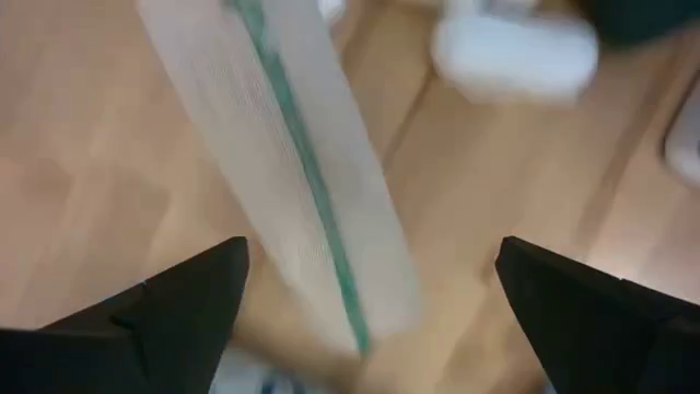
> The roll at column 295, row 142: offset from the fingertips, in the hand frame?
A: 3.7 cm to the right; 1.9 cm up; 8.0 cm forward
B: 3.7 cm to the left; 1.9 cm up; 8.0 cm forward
B
